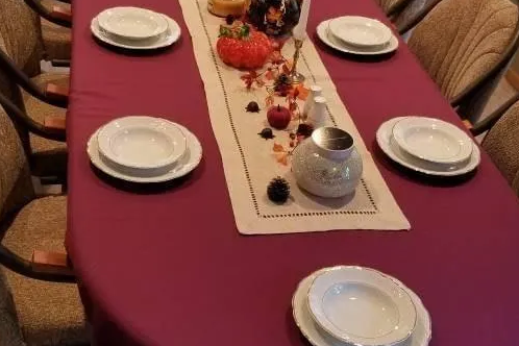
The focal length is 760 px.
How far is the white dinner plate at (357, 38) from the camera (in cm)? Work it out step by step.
Opposite edges: (315, 31), (398, 40)
Actual span ~ 23.3 cm
Apparent span = sqrt((398 - 315)**2 + (40 - 31)**2) = 83 px
Distance = focal length * actual span / apparent span = 760 * 23.3 / 83 = 213.3 cm
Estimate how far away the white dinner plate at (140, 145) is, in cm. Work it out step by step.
Opposite edges: (96, 145), (187, 145)
Actual span ~ 18.9 cm
Apparent span = 187 - 96 = 91 px
Distance = focal length * actual span / apparent span = 760 * 18.9 / 91 = 157.8 cm
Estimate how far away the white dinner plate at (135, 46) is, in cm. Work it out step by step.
Opposite edges: (92, 35), (181, 35)
Actual span ~ 23.2 cm
Apparent span = 181 - 92 = 89 px
Distance = focal length * actual span / apparent span = 760 * 23.2 / 89 = 198.1 cm
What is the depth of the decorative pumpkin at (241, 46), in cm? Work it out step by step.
Opposite edges: (216, 47), (273, 47)
Actual span ~ 14.8 cm
Apparent span = 273 - 216 = 57 px
Distance = focal length * actual span / apparent span = 760 * 14.8 / 57 = 197.3 cm
